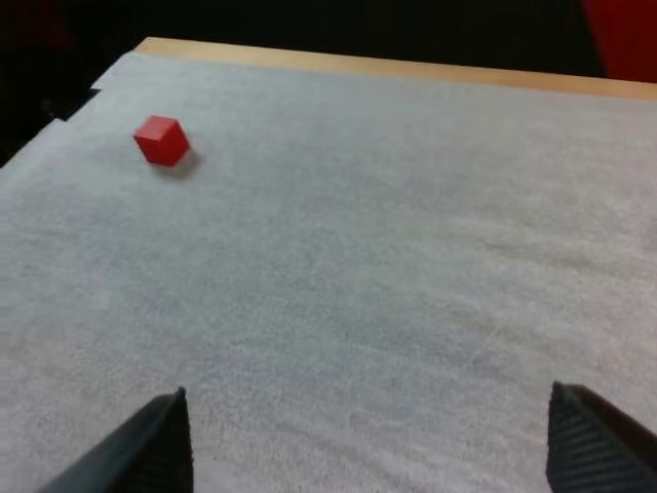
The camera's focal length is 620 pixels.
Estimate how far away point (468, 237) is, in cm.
56.6
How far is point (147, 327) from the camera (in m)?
0.575
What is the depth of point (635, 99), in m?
0.640
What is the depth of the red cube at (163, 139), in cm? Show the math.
Actual span: about 5.6 cm
Edges: (146, 157), (179, 123)
Apparent span = sqrt((179 - 146)^2 + (157 - 123)^2) = 47 px
Distance = focal length * actual span / apparent span = 620 * 5.6 / 47 = 73.9 cm
